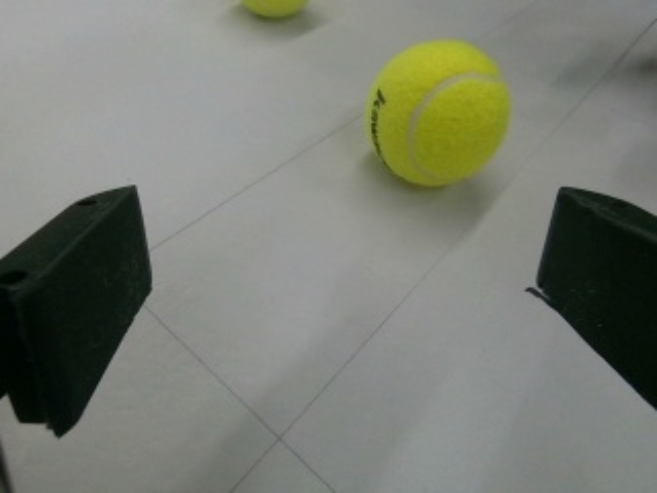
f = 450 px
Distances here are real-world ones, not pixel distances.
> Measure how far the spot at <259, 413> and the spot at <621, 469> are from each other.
Around 12.1cm
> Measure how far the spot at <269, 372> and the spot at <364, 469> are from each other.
Around 4.4cm
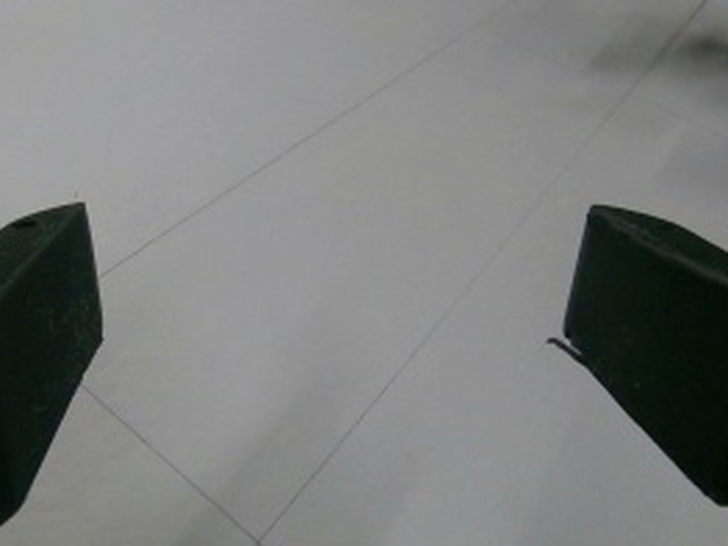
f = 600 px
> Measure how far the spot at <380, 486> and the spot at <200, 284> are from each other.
Around 8.4cm
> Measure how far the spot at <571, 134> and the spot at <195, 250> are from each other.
Around 19.7cm
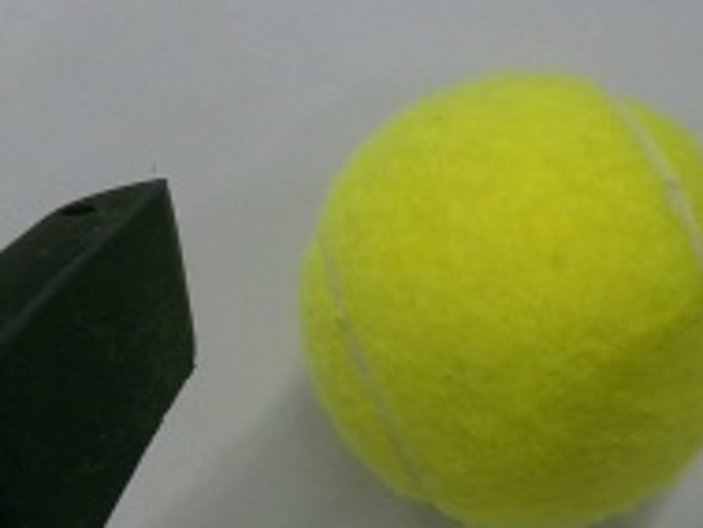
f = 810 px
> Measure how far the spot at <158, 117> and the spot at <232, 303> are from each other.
Around 4.4cm
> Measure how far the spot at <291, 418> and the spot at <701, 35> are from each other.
Around 13.4cm
